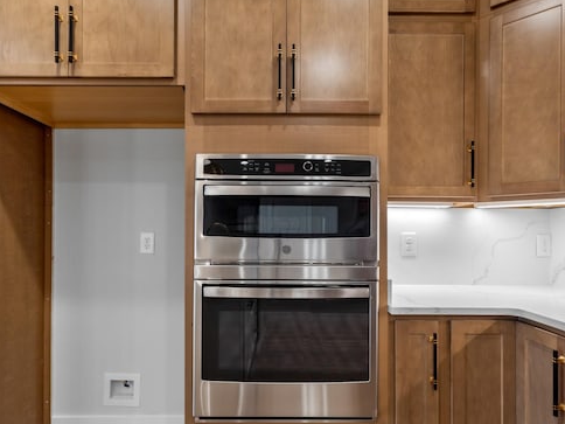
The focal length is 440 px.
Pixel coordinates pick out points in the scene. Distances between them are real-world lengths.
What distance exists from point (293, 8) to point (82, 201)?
1518 mm

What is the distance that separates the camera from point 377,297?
166cm

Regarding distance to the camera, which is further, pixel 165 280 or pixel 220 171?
pixel 165 280

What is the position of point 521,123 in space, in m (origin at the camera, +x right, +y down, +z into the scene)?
(1.03, -0.38, 1.88)

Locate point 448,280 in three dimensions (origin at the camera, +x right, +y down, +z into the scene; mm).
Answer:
(882, 366, 2281)

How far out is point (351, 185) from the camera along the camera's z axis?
65.5 inches

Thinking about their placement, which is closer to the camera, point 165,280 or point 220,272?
point 220,272

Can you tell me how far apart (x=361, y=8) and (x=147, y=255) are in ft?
5.29

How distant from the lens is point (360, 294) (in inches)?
65.0

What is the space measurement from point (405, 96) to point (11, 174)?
188cm

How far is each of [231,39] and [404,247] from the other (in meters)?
1.34

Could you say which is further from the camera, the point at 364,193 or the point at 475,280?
the point at 475,280

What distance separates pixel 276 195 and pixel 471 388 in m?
1.09

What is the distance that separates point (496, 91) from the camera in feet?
6.38

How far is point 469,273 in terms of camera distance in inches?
89.7

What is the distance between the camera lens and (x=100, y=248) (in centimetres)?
240

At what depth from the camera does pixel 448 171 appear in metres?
2.04

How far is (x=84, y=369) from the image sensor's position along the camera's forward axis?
2.38 meters

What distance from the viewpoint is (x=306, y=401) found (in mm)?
1651

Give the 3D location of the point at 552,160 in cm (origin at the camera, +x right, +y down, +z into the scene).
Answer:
(112, -21, 179)

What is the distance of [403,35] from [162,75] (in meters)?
1.13
